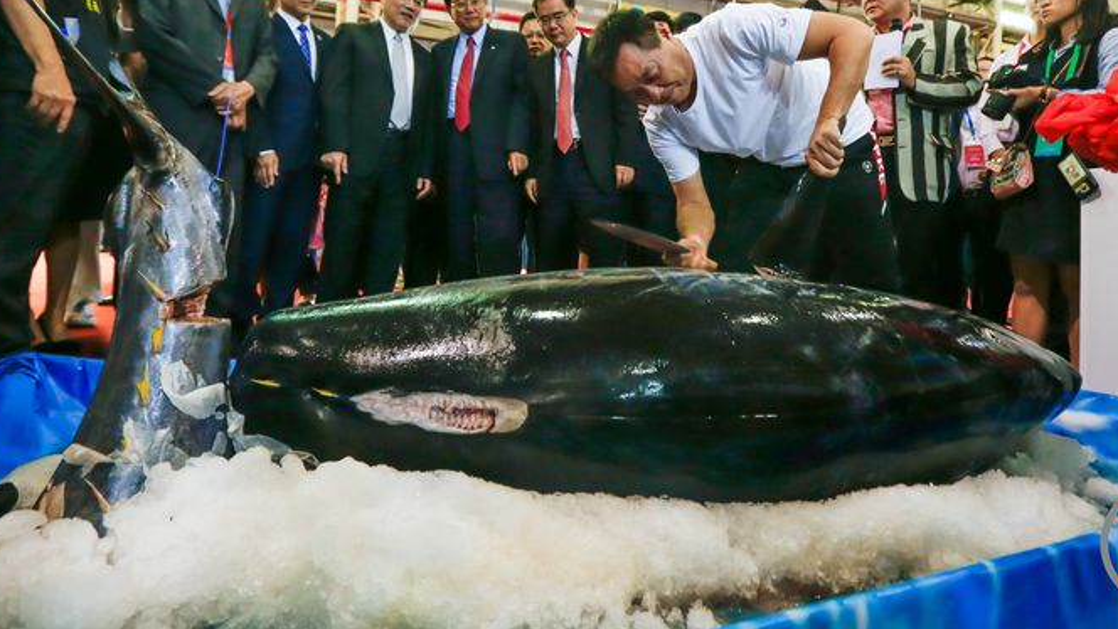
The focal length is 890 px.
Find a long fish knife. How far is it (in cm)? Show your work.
Location: (640, 237)
Endpoints: (591, 221), (687, 253)
Size in the image = √((687 - 591)² + (253 - 221)²) = 101 px
Actual size ≈ 24.1 cm
Depth = focal length · actual size / size in the image = 890 · 24.1 / 101 = 212.4 cm
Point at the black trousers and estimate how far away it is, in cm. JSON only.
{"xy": [12, 216], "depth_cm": 264.3}
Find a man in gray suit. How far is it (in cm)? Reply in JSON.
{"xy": [207, 52], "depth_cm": 389.6}
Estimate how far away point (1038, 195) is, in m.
3.264
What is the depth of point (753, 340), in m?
1.414
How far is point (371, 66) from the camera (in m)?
4.565
